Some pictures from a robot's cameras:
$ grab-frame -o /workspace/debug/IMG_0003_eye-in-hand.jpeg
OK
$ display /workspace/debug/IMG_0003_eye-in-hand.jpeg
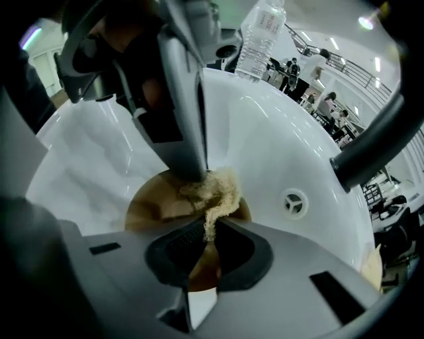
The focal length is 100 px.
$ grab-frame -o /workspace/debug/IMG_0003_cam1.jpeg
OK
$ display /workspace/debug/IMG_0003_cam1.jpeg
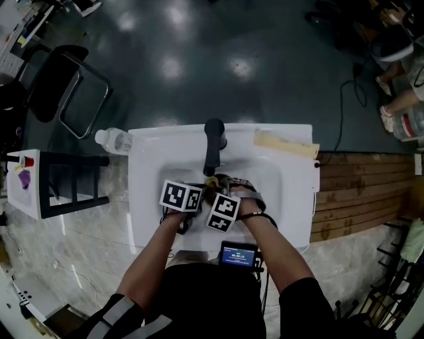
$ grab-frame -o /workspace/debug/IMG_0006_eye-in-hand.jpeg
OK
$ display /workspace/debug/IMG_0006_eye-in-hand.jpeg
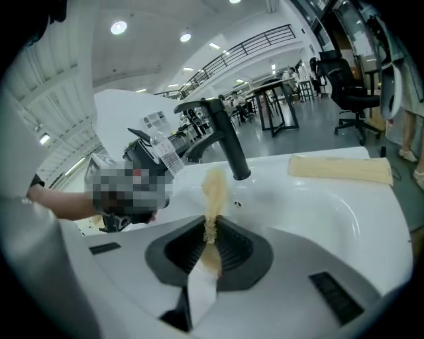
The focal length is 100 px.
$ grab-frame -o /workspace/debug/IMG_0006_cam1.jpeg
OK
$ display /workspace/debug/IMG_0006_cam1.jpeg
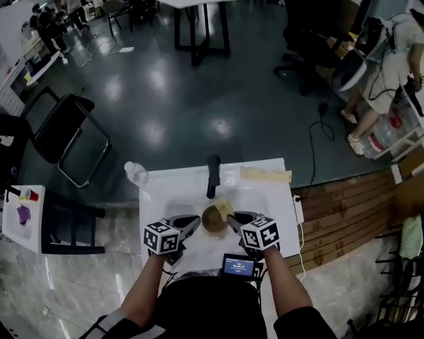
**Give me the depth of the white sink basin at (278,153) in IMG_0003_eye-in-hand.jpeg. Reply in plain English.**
Along the camera's viewing axis, the white sink basin at (278,153) in IMG_0003_eye-in-hand.jpeg is 9.8cm out.

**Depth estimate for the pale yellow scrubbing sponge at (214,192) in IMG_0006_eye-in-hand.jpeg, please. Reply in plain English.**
The pale yellow scrubbing sponge at (214,192) in IMG_0006_eye-in-hand.jpeg is at a depth of 11.4cm.

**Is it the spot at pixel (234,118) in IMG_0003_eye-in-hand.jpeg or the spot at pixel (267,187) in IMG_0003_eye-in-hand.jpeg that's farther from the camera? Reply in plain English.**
Comparing how far the spot at pixel (234,118) in IMG_0003_eye-in-hand.jpeg and the spot at pixel (267,187) in IMG_0003_eye-in-hand.jpeg are from the camera, the farther is the spot at pixel (234,118) in IMG_0003_eye-in-hand.jpeg.

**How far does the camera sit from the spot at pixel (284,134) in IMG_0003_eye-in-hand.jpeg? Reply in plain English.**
The z-distance from the camera to the spot at pixel (284,134) in IMG_0003_eye-in-hand.jpeg is 10.0cm.

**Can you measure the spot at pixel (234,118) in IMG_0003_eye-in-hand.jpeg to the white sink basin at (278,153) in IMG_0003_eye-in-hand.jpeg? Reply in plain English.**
A string stretched from the spot at pixel (234,118) in IMG_0003_eye-in-hand.jpeg to the white sink basin at (278,153) in IMG_0003_eye-in-hand.jpeg would measure 8.7cm.

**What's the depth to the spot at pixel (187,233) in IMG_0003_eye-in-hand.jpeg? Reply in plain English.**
The camera sees the spot at pixel (187,233) in IMG_0003_eye-in-hand.jpeg at a depth of 7.0cm.

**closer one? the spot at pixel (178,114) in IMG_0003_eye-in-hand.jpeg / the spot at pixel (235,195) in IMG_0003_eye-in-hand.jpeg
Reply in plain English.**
Looking at the spot at pixel (178,114) in IMG_0003_eye-in-hand.jpeg and the spot at pixel (235,195) in IMG_0003_eye-in-hand.jpeg, what sits nearer the lens is the spot at pixel (178,114) in IMG_0003_eye-in-hand.jpeg.

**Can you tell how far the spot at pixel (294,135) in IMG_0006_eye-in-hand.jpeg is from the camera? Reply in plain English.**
The picture puts the spot at pixel (294,135) in IMG_0006_eye-in-hand.jpeg at a depth of 117.5cm.

